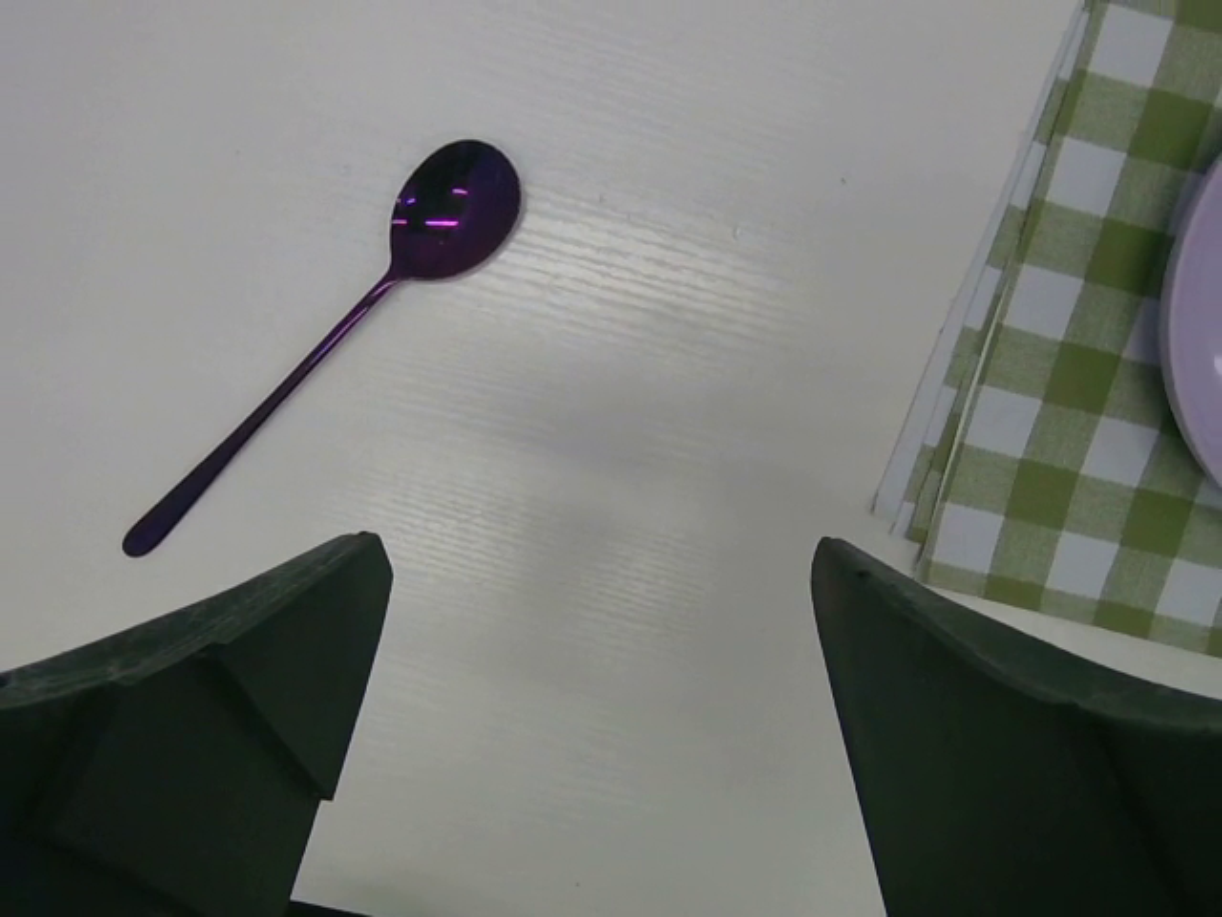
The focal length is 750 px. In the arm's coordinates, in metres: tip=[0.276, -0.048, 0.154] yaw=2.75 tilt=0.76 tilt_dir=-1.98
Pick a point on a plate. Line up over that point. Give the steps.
Plate: pixel (1190, 335)
Where the gripper would land: (604, 457)
Gap right in the picture ≈ 0.223 m
Gap up in the picture ≈ 0.050 m
Picture right, in the arm's axes = (cos(yaw), sin(yaw)) = (cos(2.75), sin(2.75)) = (-0.924, 0.382)
Picture up, in the arm's axes = (-sin(yaw), cos(yaw)) = (-0.382, -0.924)
Move = gap right · picture right + gap up · picture up = 0.223 · (-0.924, 0.382) + 0.050 · (-0.382, -0.924) = (-0.225, 0.039) m
New position = tip + move = (0.276, -0.048) + (-0.225, 0.039) = (0.051, -0.009) m
Distance to move = √((-0.225)² + 0.039²) = 0.228 m
Lined up already (within 0.02 m)? 0.228 ≥ 0.02, so no
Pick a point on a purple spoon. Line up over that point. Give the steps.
Purple spoon: pixel (461, 201)
Where the gripper would land: (604, 457)
Gap right in the picture ≈ -0.050 m
Gap up in the picture ≈ 0.093 m
Picture right, in the arm's axes = (cos(yaw), sin(yaw)) = (cos(2.75), sin(2.75)) = (-0.924, 0.382)
Picture up, in the arm's axes = (-sin(yaw), cos(yaw)) = (-0.382, -0.924)
Move = gap right · picture right + gap up · picture up = -0.050 · (-0.924, 0.382) + 0.093 · (-0.382, -0.924) = (0.011, -0.105) m
New position = tip + move = (0.276, -0.048) + (0.011, -0.105) = (0.287, -0.153) m
Distance to move = √(0.011² + (-0.105)²) = 0.106 m
Lined up already (within 0.02 m)? 0.106 ≥ 0.02, so no
